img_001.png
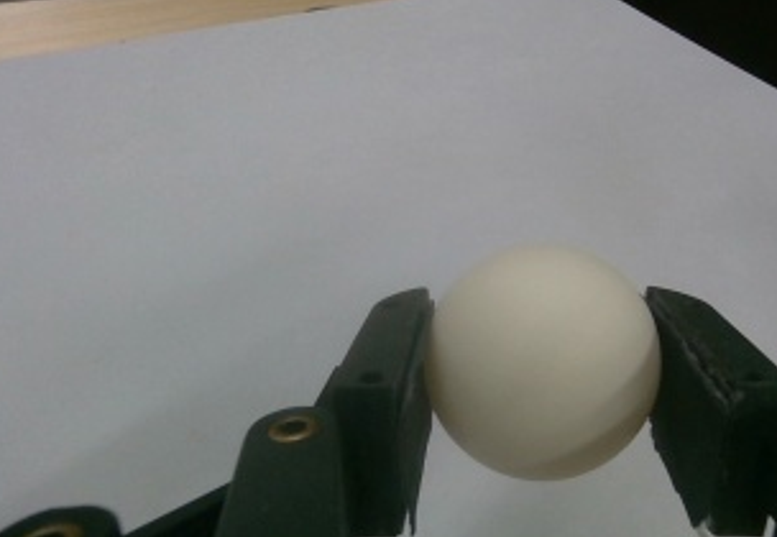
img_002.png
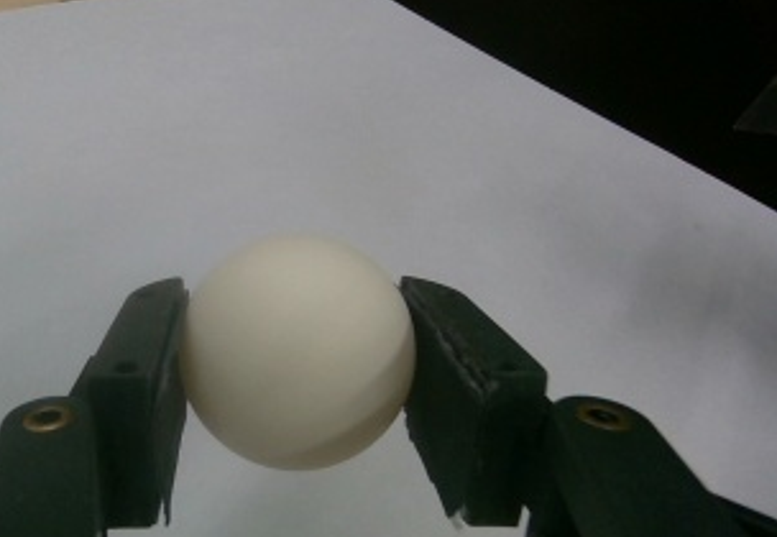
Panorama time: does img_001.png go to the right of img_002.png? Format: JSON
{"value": "no"}
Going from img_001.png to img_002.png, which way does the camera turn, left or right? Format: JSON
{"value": "right"}
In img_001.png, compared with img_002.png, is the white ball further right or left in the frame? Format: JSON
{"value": "right"}
